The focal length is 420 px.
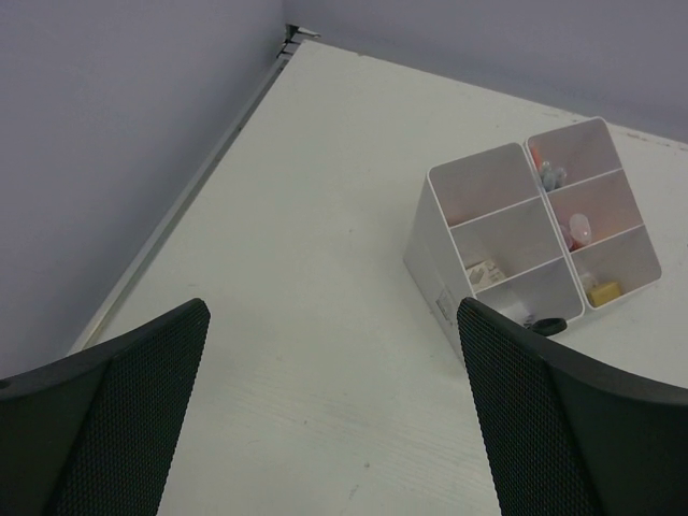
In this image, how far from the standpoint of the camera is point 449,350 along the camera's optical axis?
39.9 cm

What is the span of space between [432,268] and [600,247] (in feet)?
0.498

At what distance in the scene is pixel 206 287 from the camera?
416 mm

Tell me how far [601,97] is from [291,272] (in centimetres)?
51.4

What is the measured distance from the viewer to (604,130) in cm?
38.3

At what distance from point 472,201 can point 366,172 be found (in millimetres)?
151

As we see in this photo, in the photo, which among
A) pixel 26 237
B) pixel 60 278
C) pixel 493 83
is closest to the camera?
pixel 26 237

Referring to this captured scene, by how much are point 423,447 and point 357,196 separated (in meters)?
0.274

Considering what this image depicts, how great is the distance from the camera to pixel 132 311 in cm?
39.8

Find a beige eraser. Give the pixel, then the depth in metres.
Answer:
(487,271), 0.425 metres

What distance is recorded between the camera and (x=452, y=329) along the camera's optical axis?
0.384 metres

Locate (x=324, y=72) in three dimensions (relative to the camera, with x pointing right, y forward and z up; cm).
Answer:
(-3.8, 59.8, 27.0)

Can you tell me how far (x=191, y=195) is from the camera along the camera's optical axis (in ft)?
1.576

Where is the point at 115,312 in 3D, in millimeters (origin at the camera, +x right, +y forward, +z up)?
(-226, 400, -49)

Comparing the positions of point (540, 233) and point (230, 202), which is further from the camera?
point (230, 202)

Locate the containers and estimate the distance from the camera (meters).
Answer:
[430, 258], 0.377 meters

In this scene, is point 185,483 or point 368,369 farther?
point 368,369

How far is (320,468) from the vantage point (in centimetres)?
34.0

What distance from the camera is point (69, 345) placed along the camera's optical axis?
410mm
